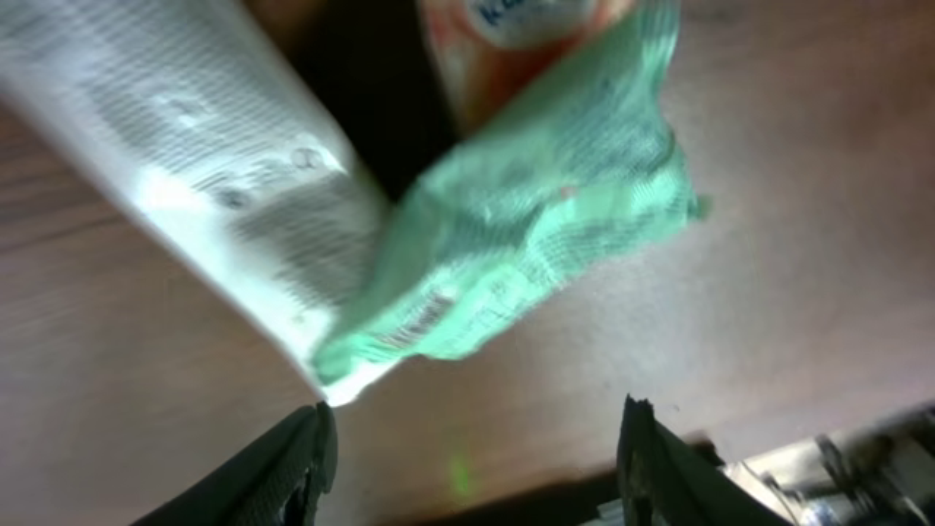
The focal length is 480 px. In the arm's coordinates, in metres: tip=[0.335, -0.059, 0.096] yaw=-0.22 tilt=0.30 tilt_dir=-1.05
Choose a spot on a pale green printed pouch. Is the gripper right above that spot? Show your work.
Pale green printed pouch: at (563, 187)
Going straight down, the gripper lands at: (433, 305)
Offset right in the picture: about 0.033 m
Offset up in the picture: about 0.031 m
Picture right, in the arm's axes = (cos(yaw), sin(yaw)) = (cos(-0.22), sin(-0.22)) = (0.976, -0.218)
Picture up, in the arm's axes = (-sin(yaw), cos(yaw)) = (0.218, 0.976)
Move = offset right * picture right + offset up * picture up = 0.033 * (0.976, -0.218) + 0.031 * (0.218, 0.976) = (0.039, 0.023) m
Goal = tip + move = (0.335, -0.059) + (0.039, 0.023) = (0.374, -0.036) m
Distance to move = sqrt(0.039^2 + 0.023^2) = 0.045 m
Lined up (within 0.02 m)? 0.045 >= 0.02, so no
